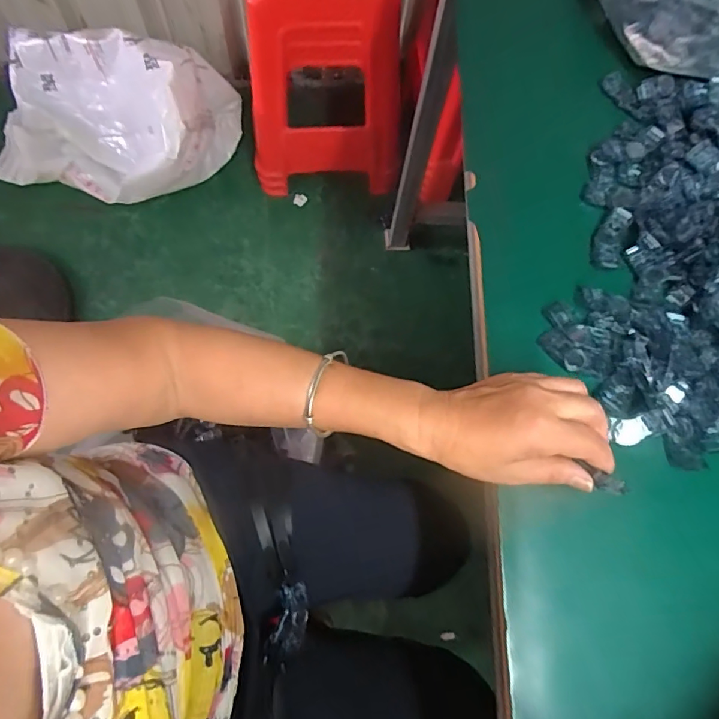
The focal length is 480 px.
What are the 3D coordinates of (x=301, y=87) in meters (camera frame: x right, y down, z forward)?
(-0.174, -0.805, 1.404)

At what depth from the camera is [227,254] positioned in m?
1.244

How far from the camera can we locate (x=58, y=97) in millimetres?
1249

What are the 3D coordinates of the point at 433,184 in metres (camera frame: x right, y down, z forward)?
(0.172, -0.417, 1.155)

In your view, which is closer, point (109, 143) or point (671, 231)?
point (671, 231)

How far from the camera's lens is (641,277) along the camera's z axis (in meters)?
0.427

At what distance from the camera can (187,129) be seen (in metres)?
1.020

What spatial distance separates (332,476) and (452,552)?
15.2 cm

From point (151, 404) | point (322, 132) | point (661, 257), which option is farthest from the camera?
point (322, 132)

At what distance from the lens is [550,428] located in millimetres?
304

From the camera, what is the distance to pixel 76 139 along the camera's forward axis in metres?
1.274

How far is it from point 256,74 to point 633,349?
0.911m

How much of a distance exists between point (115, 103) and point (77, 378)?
1243 mm

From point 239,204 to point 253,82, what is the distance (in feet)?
1.147

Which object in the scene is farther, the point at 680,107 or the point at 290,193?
the point at 290,193

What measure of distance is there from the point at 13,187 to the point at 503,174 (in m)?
1.298

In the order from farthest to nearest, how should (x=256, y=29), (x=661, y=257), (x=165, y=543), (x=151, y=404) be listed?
1. (x=256, y=29)
2. (x=661, y=257)
3. (x=165, y=543)
4. (x=151, y=404)

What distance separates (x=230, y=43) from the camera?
4.344ft

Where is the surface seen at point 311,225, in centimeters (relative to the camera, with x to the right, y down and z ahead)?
(-12.9, -34.9, 124.5)

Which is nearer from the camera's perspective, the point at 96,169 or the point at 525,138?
the point at 525,138

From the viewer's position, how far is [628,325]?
1.323 ft

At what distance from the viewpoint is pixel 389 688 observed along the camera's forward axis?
0.495 m

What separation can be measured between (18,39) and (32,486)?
60.52 inches
